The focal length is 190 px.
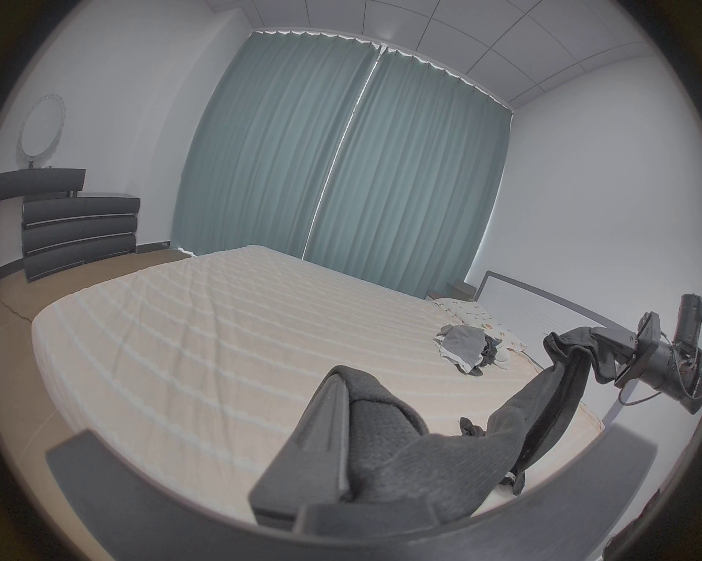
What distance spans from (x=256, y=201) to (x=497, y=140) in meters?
2.677

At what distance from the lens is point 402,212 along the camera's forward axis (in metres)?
1.702

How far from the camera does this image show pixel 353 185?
163.2cm

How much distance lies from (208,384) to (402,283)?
181.2 cm

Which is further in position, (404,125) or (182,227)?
(182,227)

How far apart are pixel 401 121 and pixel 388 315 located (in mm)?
1802

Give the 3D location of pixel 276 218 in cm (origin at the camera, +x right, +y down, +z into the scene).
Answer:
(-70.6, -59.5, 169.9)

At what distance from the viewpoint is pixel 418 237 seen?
1.773 m

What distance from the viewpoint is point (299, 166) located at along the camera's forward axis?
5.155 ft

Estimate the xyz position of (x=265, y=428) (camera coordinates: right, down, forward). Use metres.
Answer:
(-0.136, 0.240, 0.243)

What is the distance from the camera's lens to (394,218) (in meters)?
1.720

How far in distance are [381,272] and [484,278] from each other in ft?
3.268

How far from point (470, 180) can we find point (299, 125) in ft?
5.842

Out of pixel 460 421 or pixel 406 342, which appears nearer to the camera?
pixel 460 421

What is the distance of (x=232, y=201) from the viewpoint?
1639 mm

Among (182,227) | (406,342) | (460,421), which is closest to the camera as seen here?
(460,421)

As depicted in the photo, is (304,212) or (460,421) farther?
(304,212)

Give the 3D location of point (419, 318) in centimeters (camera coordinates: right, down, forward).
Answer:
(39.9, 21.9, 104.6)

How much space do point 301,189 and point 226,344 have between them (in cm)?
160.8

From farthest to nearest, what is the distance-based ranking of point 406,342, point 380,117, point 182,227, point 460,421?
point 182,227 → point 380,117 → point 406,342 → point 460,421

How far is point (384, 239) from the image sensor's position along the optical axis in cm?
177.1

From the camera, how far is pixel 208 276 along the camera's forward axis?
0.636m

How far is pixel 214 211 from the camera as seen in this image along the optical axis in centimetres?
165.7
